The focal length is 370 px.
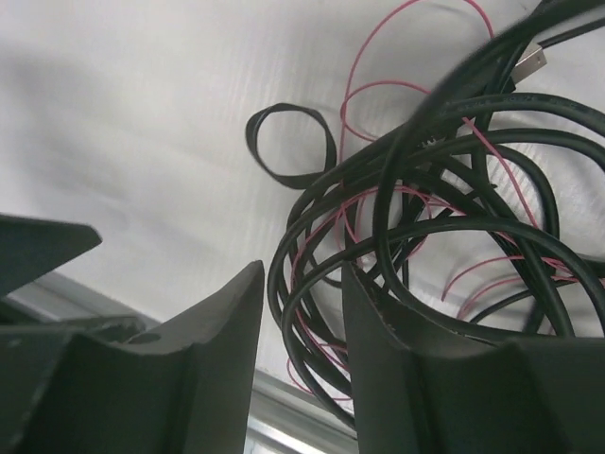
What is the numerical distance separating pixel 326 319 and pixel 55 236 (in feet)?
0.517

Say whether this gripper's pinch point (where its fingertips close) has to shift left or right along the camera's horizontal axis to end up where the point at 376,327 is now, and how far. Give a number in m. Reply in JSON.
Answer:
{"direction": "right", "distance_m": 0.019}

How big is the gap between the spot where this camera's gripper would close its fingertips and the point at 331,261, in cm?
2.2

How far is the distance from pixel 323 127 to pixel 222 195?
7.0 centimetres

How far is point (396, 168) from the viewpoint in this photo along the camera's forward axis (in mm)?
143

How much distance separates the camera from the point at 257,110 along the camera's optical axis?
19.3cm

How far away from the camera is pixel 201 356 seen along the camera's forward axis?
73mm

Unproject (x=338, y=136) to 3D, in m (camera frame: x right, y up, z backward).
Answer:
(0.018, 0.048, -0.184)

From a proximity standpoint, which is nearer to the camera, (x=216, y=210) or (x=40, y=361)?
(x=40, y=361)

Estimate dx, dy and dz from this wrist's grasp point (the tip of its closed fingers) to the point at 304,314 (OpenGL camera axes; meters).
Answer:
(0.002, -0.028, -0.052)

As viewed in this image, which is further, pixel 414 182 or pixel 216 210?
pixel 216 210

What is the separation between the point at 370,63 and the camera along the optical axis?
171 millimetres

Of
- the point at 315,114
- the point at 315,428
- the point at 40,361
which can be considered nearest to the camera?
the point at 40,361

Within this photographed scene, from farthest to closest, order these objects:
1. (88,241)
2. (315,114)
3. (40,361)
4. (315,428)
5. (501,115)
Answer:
(315,428)
(88,241)
(315,114)
(501,115)
(40,361)

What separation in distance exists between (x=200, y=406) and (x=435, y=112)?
5.30 inches

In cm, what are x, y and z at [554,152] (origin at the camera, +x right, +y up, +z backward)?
(10.9, 3.4, -15.9)

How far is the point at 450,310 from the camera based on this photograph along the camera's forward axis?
0.627ft

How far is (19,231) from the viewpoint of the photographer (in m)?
0.190

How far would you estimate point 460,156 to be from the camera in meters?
0.167

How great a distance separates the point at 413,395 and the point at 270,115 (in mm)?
161

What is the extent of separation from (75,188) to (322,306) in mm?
180

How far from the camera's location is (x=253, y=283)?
14.0 cm

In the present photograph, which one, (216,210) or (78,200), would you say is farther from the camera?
(78,200)

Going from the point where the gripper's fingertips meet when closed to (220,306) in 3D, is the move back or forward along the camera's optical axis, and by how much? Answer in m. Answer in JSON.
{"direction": "back", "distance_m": 0.052}

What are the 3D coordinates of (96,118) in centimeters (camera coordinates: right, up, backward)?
(-12.6, 6.9, -22.3)

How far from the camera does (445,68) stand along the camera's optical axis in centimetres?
16.3
